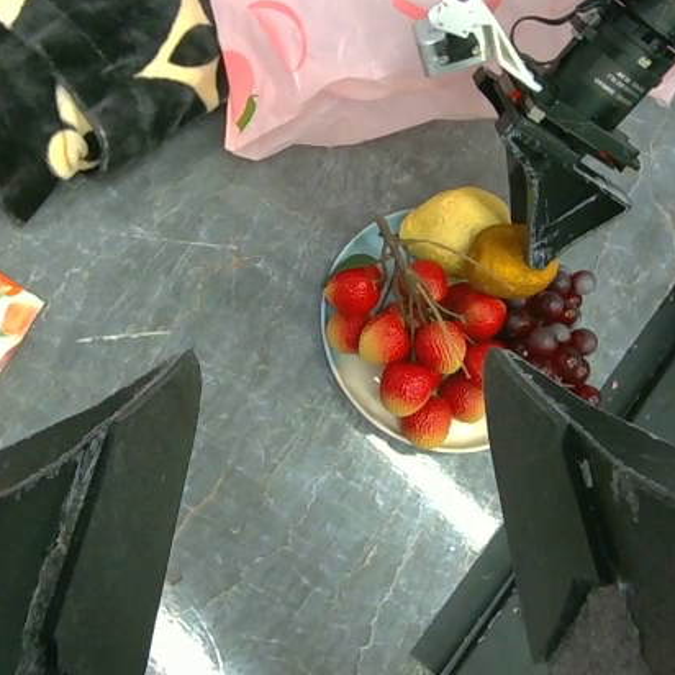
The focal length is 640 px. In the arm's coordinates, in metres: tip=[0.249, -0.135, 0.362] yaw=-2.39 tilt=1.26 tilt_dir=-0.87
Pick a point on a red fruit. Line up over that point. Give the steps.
Red fruit: at (408, 384)
Where the gripper would land: (271, 485)
Gap right in the picture ≈ 0.090 m
Gap up in the picture ≈ 0.065 m
Picture right, in the arm's axes = (cos(yaw), sin(yaw)) = (cos(-2.39), sin(-2.39)) = (-0.731, -0.683)
Picture up, in the arm's axes = (-sin(yaw), cos(yaw)) = (0.683, -0.731)
Move = gap right × picture right + gap up × picture up = 0.090 × (-0.731, -0.683) + 0.065 × (0.683, -0.731) = (-0.021, -0.109) m
Goal = tip + move = (0.249, -0.135) + (-0.021, -0.109) = (0.228, -0.244) m
Length of the move = √((-0.021)² + (-0.109)²) = 0.111 m
Lined up before the move (within 0.02 m)? 0.111 ≥ 0.02, so no
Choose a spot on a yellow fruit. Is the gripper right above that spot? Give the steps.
Yellow fruit: at (498, 272)
Where the gripper would land: (271, 485)
Gap right in the picture ≈ 0.152 m
Gap up in the picture ≈ 0.141 m
Picture right, in the arm's axes = (cos(yaw), sin(yaw)) = (cos(-2.39), sin(-2.39)) = (-0.731, -0.683)
Picture up, in the arm's axes = (-sin(yaw), cos(yaw)) = (0.683, -0.731)
Move = gap right × picture right + gap up × picture up = 0.152 × (-0.731, -0.683) + 0.141 × (0.683, -0.731) = (-0.015, -0.207) m
Goal = tip + move = (0.249, -0.135) + (-0.015, -0.207) = (0.234, -0.342) m
Length of the move = √((-0.015)² + (-0.207)²) = 0.208 m
Lined up (within 0.02 m)? 0.208 ≥ 0.02, so no
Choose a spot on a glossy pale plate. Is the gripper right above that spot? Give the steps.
Glossy pale plate: at (357, 376)
Where the gripper would land: (271, 485)
Gap right in the picture ≈ 0.064 m
Gap up in the picture ≈ 0.083 m
Picture right, in the arm's axes = (cos(yaw), sin(yaw)) = (cos(-2.39), sin(-2.39)) = (-0.731, -0.683)
Picture up, in the arm's axes = (-sin(yaw), cos(yaw)) = (0.683, -0.731)
Move = gap right × picture right + gap up × picture up = 0.064 × (-0.731, -0.683) + 0.083 × (0.683, -0.731) = (0.010, -0.104) m
Goal = tip + move = (0.249, -0.135) + (0.010, -0.104) = (0.259, -0.239) m
Length of the move = √(0.010² + (-0.104)²) = 0.104 m
Lined up (within 0.02 m)? 0.104 ≥ 0.02, so no
